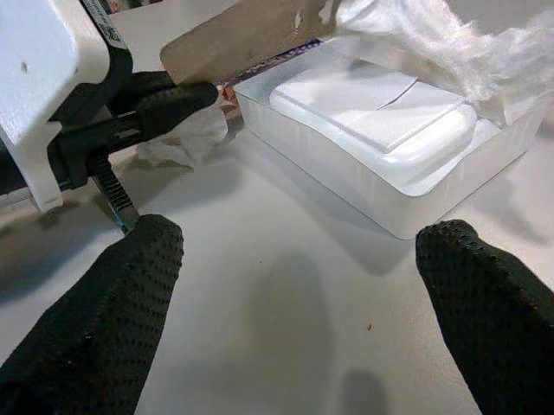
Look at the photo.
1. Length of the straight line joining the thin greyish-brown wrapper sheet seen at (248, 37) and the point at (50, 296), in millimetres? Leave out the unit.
161
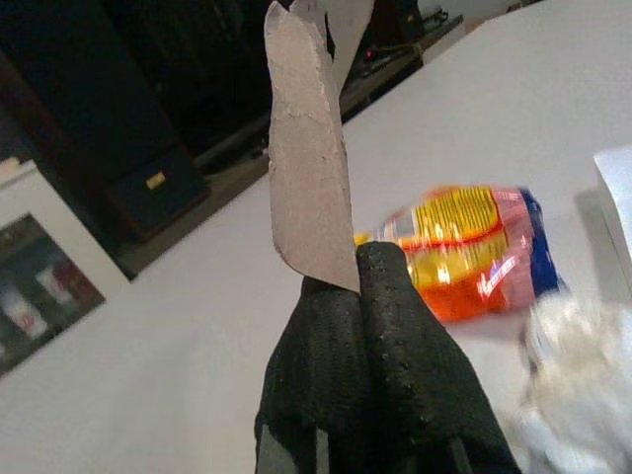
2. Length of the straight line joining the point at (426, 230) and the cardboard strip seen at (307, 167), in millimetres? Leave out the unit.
171
